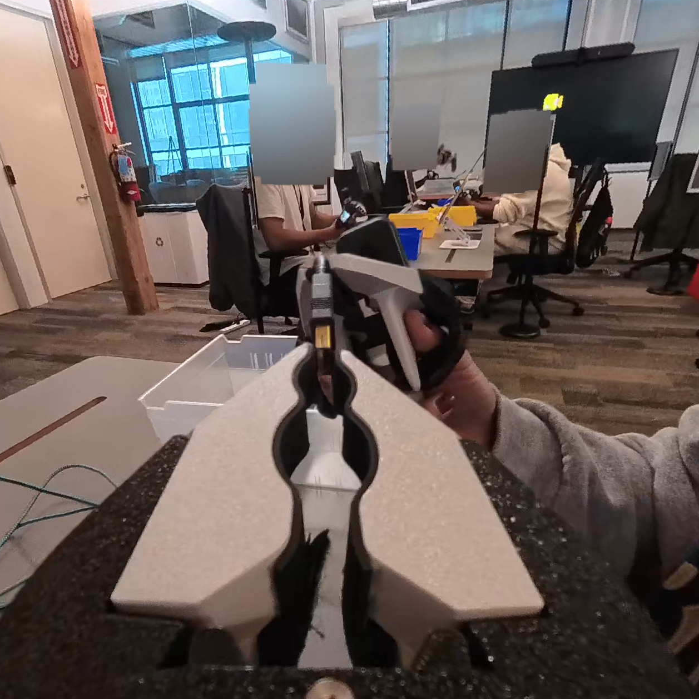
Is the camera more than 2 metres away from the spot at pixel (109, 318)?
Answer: yes
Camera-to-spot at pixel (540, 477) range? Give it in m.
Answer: 0.31 metres
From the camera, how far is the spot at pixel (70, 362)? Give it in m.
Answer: 2.79 metres
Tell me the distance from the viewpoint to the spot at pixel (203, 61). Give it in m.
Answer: 5.09 metres
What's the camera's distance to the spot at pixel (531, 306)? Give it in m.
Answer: 3.54 metres
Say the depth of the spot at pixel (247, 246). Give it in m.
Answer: 2.15 metres
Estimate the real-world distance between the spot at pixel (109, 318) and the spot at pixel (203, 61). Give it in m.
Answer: 3.15 metres
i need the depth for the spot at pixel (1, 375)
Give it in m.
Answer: 2.63 metres
